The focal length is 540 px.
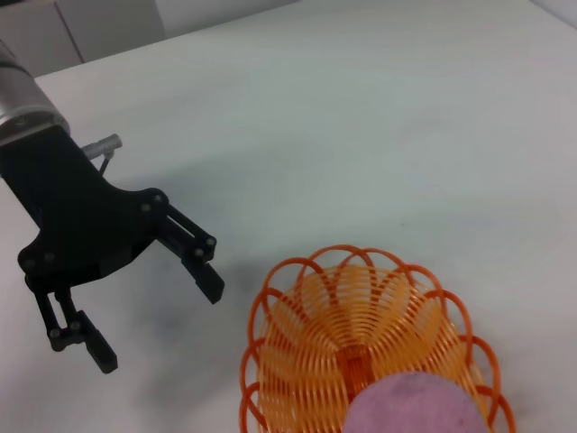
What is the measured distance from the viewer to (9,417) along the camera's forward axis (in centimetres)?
34.3

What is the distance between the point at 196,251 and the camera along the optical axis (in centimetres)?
32.4

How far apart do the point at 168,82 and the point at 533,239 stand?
0.432 meters

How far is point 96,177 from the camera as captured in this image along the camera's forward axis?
1.066 feet

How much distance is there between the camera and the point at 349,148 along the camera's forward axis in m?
0.482

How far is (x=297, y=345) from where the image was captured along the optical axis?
0.324 m

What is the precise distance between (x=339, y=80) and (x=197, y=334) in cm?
31.9

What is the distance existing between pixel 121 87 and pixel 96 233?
38.2cm

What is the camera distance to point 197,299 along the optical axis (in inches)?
15.22

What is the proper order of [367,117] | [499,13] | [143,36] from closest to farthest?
[367,117], [499,13], [143,36]

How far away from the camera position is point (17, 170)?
12.48 inches

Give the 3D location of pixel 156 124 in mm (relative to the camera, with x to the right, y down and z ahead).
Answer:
(-142, -97, 566)

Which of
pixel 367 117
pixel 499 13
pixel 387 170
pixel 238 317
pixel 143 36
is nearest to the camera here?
pixel 238 317

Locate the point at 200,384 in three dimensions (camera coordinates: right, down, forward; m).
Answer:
(-0.058, 0.103, 0.337)

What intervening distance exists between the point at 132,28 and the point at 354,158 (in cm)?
47.4

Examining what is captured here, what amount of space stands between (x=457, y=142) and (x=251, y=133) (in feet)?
0.625

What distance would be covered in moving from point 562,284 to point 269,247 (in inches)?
7.84

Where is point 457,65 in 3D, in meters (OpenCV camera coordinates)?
(0.163, -0.152, 0.550)

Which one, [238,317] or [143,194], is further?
[238,317]

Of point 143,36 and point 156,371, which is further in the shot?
point 143,36

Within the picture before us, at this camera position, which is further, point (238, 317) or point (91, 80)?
point (91, 80)

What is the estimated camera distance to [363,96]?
0.537 meters

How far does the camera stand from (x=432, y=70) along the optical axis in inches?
21.69
